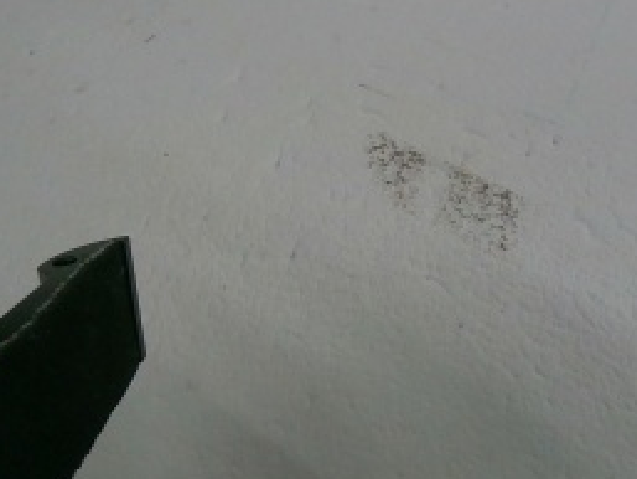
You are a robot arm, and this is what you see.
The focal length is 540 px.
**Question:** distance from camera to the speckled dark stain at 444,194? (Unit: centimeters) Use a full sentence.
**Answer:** The distance between the camera and the speckled dark stain at 444,194 comes out to 15.9 centimetres.

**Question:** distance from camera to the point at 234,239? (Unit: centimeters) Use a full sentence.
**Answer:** The distance between the camera and the point at 234,239 comes out to 15.5 centimetres.

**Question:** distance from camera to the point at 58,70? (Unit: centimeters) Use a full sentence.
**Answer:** The distance between the camera and the point at 58,70 comes out to 19.7 centimetres.

